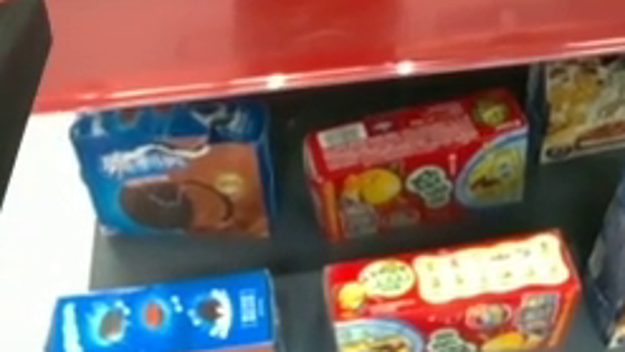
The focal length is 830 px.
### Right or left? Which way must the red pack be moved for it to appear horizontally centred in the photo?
left

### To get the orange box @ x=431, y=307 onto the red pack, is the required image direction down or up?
up

